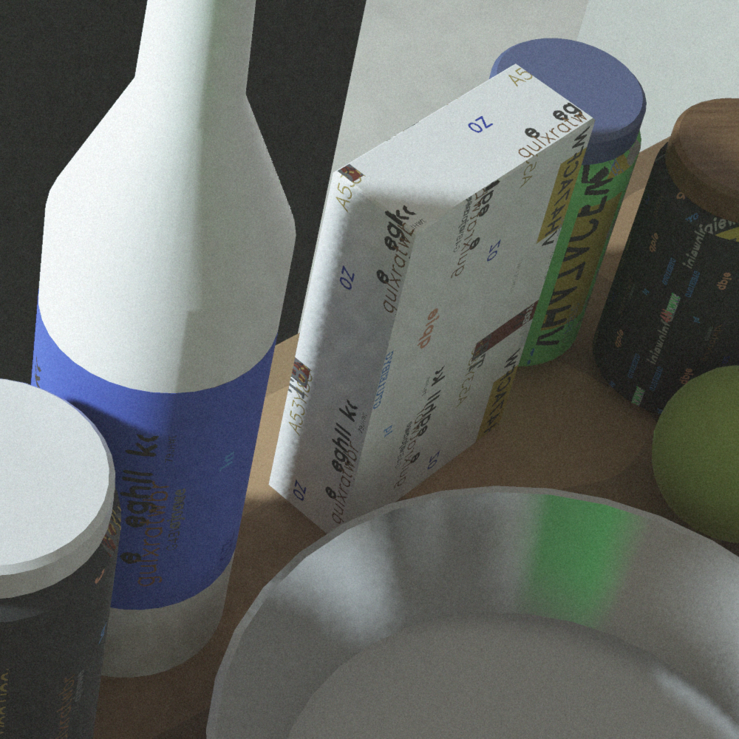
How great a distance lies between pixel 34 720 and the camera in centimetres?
67.5

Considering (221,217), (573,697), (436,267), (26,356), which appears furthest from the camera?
(26,356)

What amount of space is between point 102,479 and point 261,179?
0.100 metres

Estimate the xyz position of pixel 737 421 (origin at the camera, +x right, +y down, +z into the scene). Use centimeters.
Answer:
(13.8, 2.0, 82.3)

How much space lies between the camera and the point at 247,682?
74.0 cm

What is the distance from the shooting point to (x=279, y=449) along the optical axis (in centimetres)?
82.7

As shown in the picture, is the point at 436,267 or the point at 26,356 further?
the point at 26,356

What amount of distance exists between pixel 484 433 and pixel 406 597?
0.336ft

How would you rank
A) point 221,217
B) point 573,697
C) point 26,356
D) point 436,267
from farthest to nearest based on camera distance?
point 26,356 → point 573,697 → point 436,267 → point 221,217

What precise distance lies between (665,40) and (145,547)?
51.75 inches

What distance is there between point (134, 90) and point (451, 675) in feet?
0.892

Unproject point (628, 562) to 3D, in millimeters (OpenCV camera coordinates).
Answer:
(96, 71, 810)

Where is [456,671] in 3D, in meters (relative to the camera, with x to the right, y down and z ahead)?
(0.031, 0.109, 0.794)

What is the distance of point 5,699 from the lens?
65.9cm

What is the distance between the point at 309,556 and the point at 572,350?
0.202 metres

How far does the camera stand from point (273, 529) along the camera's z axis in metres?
0.830

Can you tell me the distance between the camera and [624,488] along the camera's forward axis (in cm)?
87.4

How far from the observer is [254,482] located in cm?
84.4

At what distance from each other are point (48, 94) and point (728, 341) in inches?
19.97

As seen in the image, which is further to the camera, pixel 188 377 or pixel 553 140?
pixel 553 140

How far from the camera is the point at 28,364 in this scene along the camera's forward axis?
4.572 ft

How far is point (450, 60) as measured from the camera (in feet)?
7.823

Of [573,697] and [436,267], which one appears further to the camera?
[573,697]
